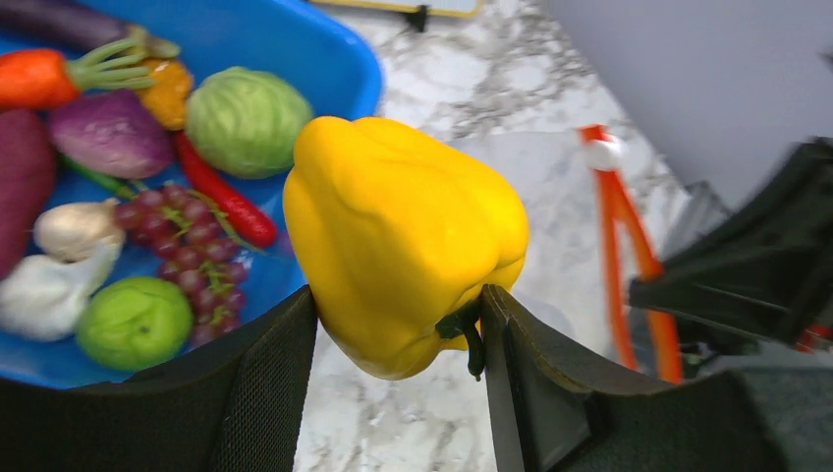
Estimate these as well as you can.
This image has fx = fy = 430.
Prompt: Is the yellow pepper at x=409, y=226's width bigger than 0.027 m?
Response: yes

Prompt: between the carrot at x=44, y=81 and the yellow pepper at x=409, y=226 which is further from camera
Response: the carrot

